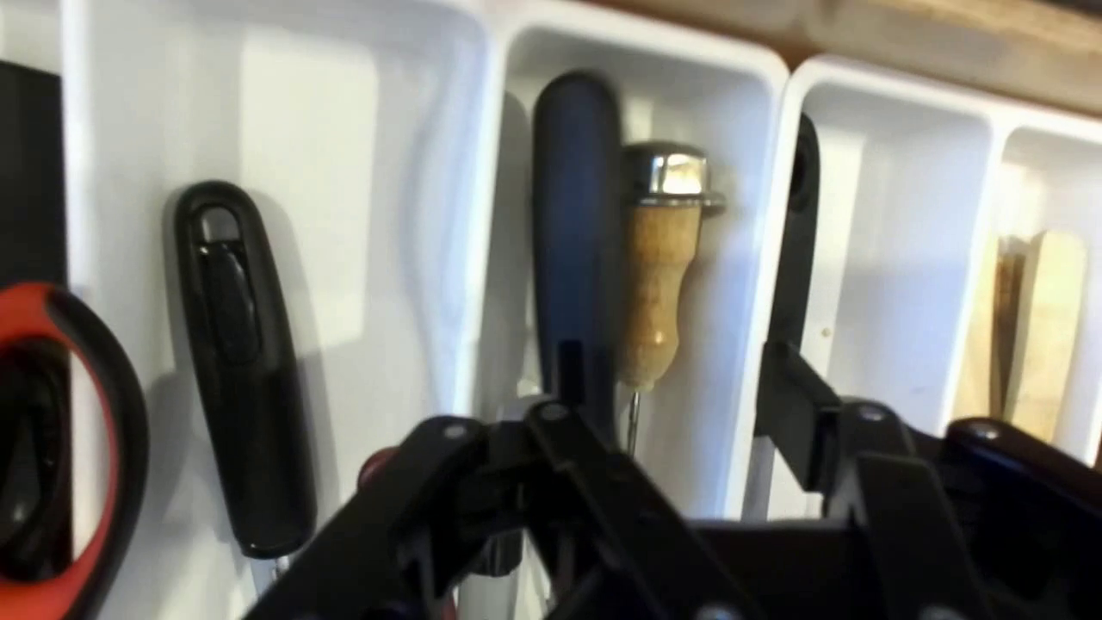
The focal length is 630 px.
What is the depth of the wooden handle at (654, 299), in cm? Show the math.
Real size ≈ 6.1 cm
Opposite edges: (644, 390), (666, 208)
Apparent size = sqrt((666 - 644)^2 + (390 - 208)^2) = 183 px
Distance from the camera = focal length * real size / apparent size = 630 * 6.1 / 183 = 21.0 cm
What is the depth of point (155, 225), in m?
0.176
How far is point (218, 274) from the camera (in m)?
0.178
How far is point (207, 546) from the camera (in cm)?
20.5
